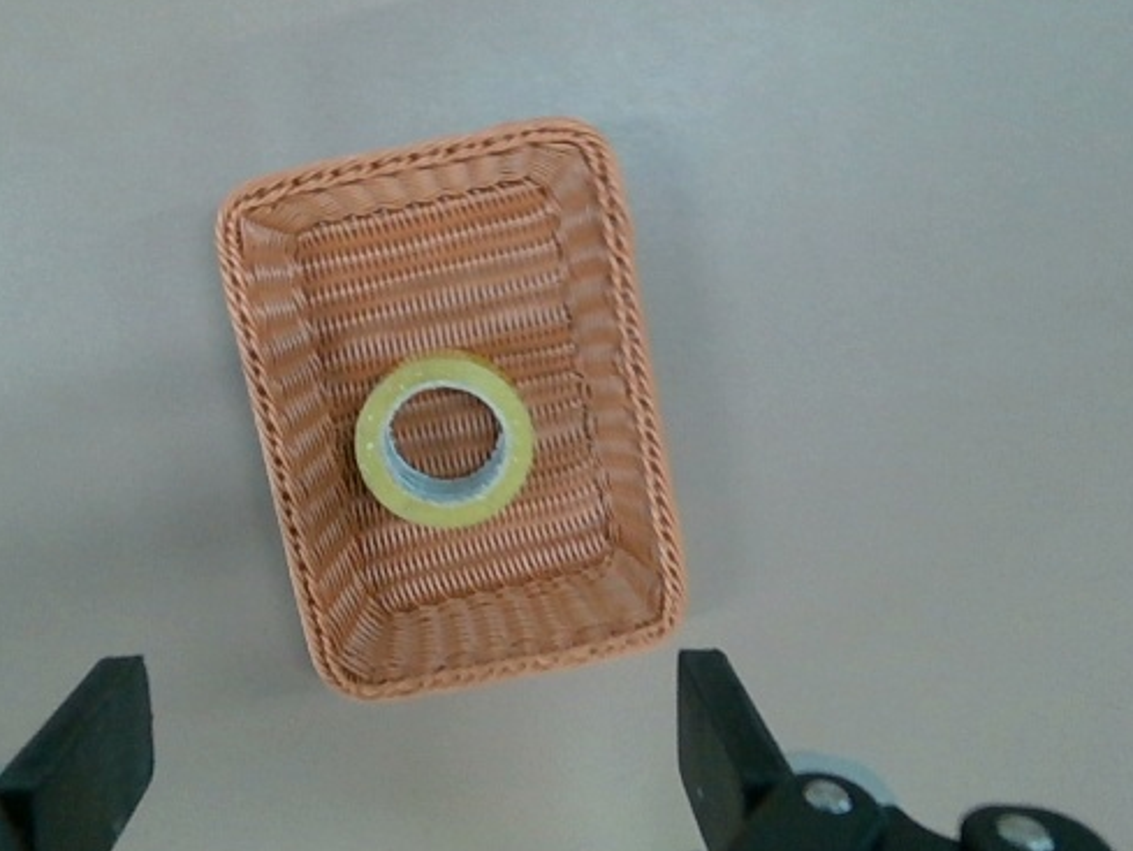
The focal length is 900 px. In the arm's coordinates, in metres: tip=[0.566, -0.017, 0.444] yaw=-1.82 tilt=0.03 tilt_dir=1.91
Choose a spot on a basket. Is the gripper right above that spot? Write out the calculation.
Basket: pixel (485, 244)
Going straight down, the gripper lands at: (467, 344)
Gap right in the image ~ 0.013 m
Gap up in the image ~ 0.066 m
Image right, in the arm's axes = (cos(yaw), sin(yaw)) = (cos(-1.82), sin(-1.82)) = (-0.247, -0.969)
Image up, in the arm's axes = (-sin(yaw), cos(yaw)) = (0.969, -0.247)
Move = gap right * image right + gap up * image up = 0.013 * (-0.247, -0.969) + 0.066 * (0.969, -0.247) = (0.061, -0.029) m
New position = tip + move = (0.566, -0.017) + (0.061, -0.029) = (0.627, -0.046) m
Length of the move = sqrt(0.061**2 + (-0.029)**2) = 0.068 m
Lined up (within 0.02 m)? 0.068 >= 0.02, so no
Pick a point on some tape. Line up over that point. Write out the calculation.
Tape: pixel (439, 502)
Going straight down, the gripper lands at: (467, 344)
Gap right in the image ~ -0.019 m
Gap up in the image ~ -0.098 m
Image right, in the arm's axes = (cos(yaw), sin(yaw)) = (cos(-1.82), sin(-1.82)) = (-0.247, -0.969)
Image up, in the arm's axes = (-sin(yaw), cos(yaw)) = (0.969, -0.247)
Move = gap right * image right + gap up * image up = -0.019 * (-0.247, -0.969) + (-0.098) * (0.969, -0.247) = (-0.090, 0.043) m
New position = tip + move = (0.566, -0.017) + (-0.090, 0.043) = (0.476, 0.026) m
Length of the move = sqrt((-0.090)**2 + 0.043**2) = 0.100 m
Lined up already (within 0.02 m)? 0.100 >= 0.02, so no
